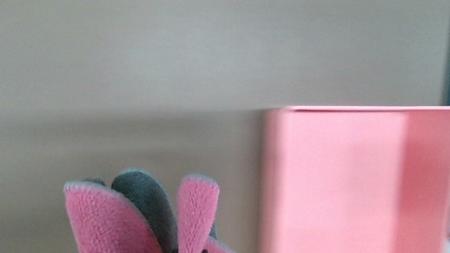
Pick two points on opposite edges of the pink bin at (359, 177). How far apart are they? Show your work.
True span ≈ 25.5 cm
Edges: (262, 215), (449, 223)
Span in pixels = √((449 − 262)² + (223 − 215)²) = 187 px
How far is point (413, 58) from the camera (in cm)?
51.0
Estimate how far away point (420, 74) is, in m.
0.516
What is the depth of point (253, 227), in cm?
52.8
